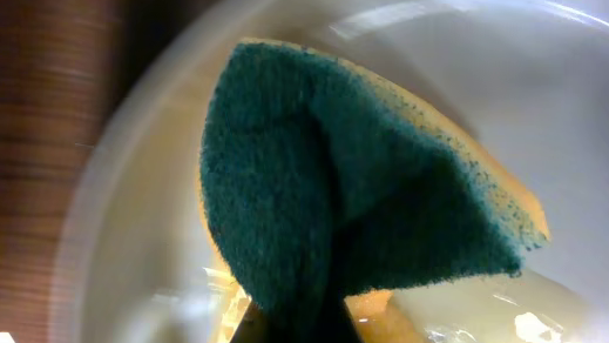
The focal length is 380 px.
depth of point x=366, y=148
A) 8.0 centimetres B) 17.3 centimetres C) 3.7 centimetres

A) 8.0 centimetres

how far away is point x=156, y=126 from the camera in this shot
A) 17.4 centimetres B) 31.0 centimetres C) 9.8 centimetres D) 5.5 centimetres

C) 9.8 centimetres

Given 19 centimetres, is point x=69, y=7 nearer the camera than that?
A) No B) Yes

B) Yes

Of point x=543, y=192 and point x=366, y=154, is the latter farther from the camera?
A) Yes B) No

B) No

